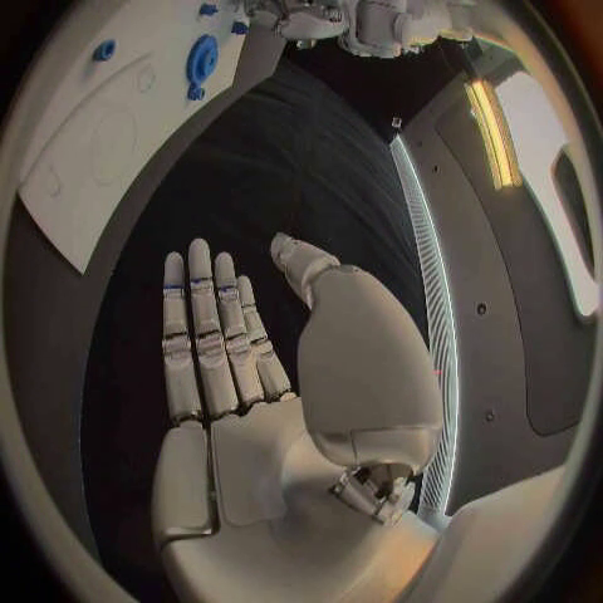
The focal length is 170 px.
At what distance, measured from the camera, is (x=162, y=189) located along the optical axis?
20.0 centimetres
